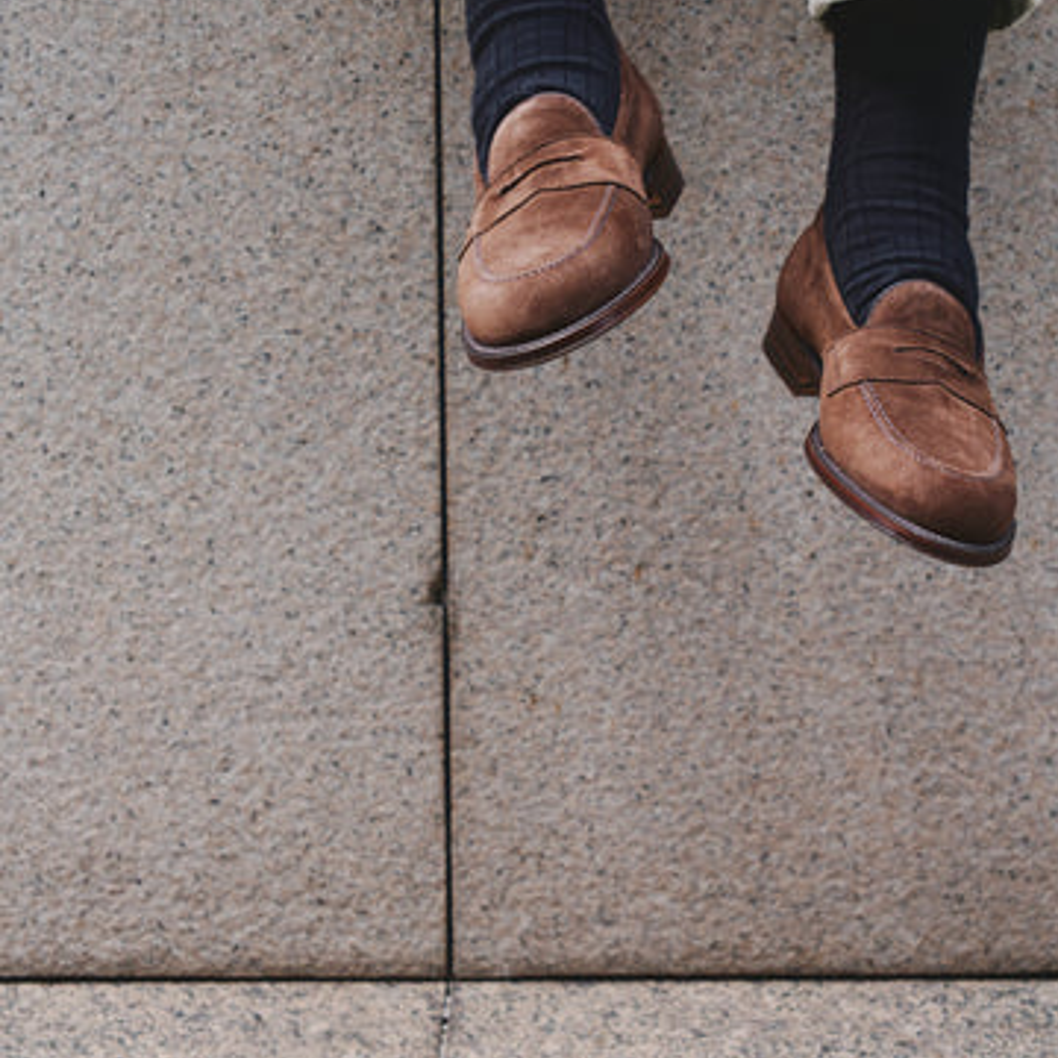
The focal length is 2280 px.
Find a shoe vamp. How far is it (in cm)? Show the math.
Pixel: (565, 236)
Edge pixels: (474, 248), (648, 224)
Span in the image = √((648 - 474)² + (248 - 224)²) = 176 px
Real span ≈ 9.8 cm
Depth = focal length × real span / span in the image = 2280 × 9.8 / 176 = 127.0 cm
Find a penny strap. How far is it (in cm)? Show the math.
Pixel: (906, 365)
Edge pixels: (827, 354), (985, 383)
Span in the image = √((985 - 827)² + (383 - 354)²) = 161 px
Real span ≈ 9.4 cm
Depth = focal length × real span / span in the image = 2280 × 9.4 / 161 = 133.1 cm
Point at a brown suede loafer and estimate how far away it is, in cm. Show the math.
Pixel: (897, 409)
Edge pixels: (794, 248), (997, 562)
Span in the image = √((997 - 794)² + (562 - 248)²) = 374 px
Real span ≈ 21.5 cm
Depth = focal length × real span / span in the image = 2280 × 21.5 / 374 = 131.1 cm
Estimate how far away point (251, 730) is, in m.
1.596
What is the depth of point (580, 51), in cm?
136.2
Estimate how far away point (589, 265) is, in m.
1.261
